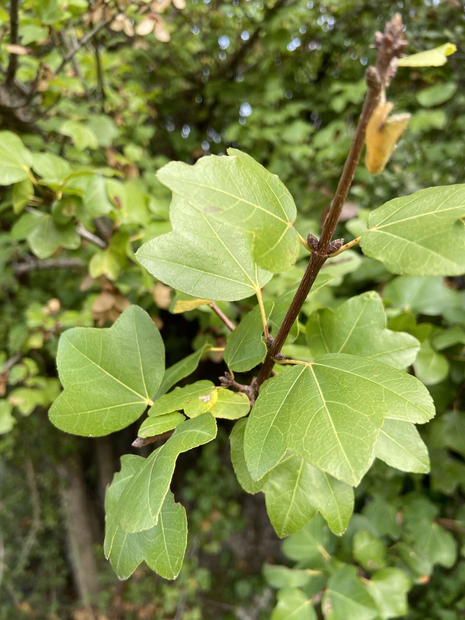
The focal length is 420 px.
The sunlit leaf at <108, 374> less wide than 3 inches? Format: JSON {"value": true}
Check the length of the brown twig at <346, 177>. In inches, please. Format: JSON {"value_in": 3.6}
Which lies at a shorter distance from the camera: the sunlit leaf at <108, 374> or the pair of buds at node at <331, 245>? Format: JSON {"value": "pair of buds at node"}
